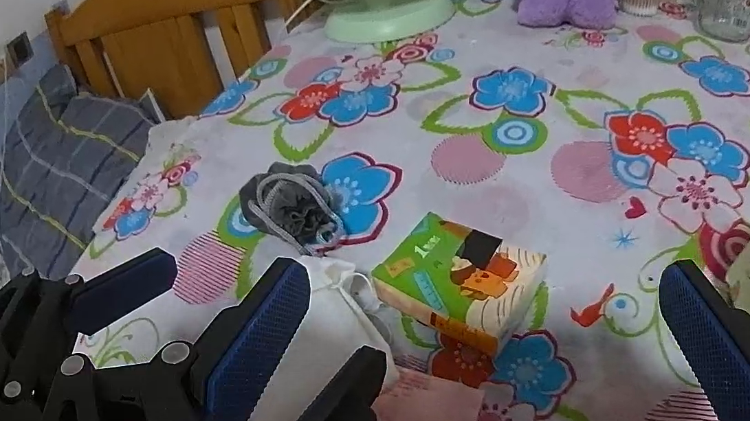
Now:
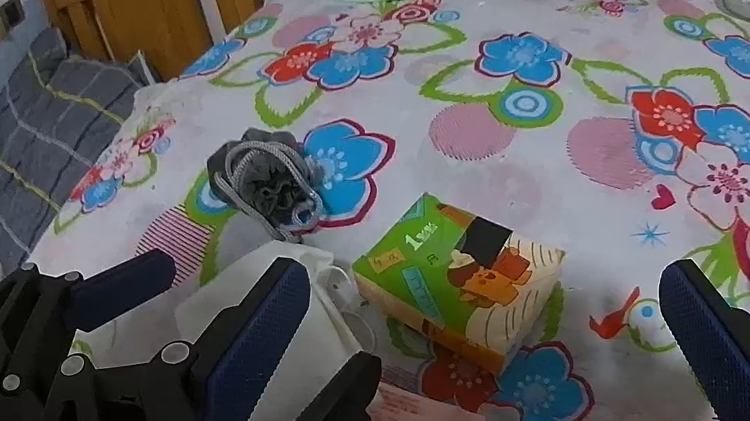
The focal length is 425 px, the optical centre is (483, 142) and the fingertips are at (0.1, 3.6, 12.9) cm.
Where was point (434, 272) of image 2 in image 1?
[439, 274]
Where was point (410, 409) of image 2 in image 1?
[421, 386]
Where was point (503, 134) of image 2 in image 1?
[495, 161]
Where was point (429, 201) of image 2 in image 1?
[433, 219]
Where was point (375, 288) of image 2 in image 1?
[390, 290]
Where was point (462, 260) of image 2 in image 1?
[461, 264]
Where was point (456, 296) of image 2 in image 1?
[458, 292]
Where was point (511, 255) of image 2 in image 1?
[501, 258]
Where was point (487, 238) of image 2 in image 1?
[482, 246]
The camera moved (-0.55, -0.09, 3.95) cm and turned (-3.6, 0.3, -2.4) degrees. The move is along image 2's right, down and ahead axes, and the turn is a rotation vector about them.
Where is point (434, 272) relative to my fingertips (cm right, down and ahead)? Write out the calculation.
Same point in image 1: (439, 274)
Lens distortion: small
Corrected for the turn = (439, 274) rotated by (3.6, -0.3, 2.4) degrees = (433, 243)
Parallax in y = 243 - 272 = -29 px
Pixels from centre = 243 - 142 = 101 px
Depth = (focal length * move down - pixels from centre * move ahead) / parallax = (425 * (-0.09) - 101 * 3.95) / (-29) = (-38.25 - 398.95) / (-29) = -437.2 / (-29) = 15.1 cm
Right of the camera ≈ -1.8 cm
Down from the camera ≈ 4.8 cm
From the fingertips = (right, down, depth) - fingertips = (-1.8, 4.8, 15.1) - (0.1, 3.6, 12.9) = (-1.9, 1.2, 2.2) cm
Between the fingers? no
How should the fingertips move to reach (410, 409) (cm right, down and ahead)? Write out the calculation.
Same point in image 1: (421, 386)
Lens distortion: too large to triangulate
Depth by eye ≈ 12.8 cm
Right of the camera ≈ -2.6 cm
Down from the camera ≈ 9.5 cm
From the fingertips = (right, down, depth) - fingertips = (-2.6, 9.5, 12.8) - (0.1, 3.6, 12.9) = (-2.7, 5.9, -0.1) cm
Between the fingers? no
